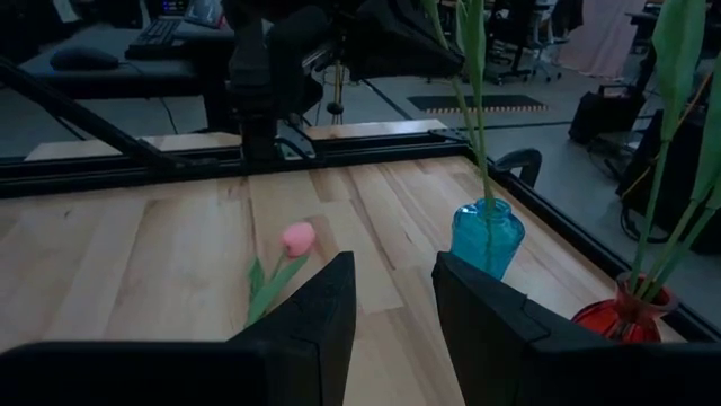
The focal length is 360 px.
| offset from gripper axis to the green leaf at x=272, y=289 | 101 mm left; 147 mm down |
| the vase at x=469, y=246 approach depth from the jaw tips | 227 mm |
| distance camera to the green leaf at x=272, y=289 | 356 mm |
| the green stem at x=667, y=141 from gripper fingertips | 245 mm |
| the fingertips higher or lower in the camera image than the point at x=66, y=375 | higher |
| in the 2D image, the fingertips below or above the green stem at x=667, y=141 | below |
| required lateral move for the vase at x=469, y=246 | right |
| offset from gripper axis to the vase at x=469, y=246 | 93 mm right; 110 mm down |
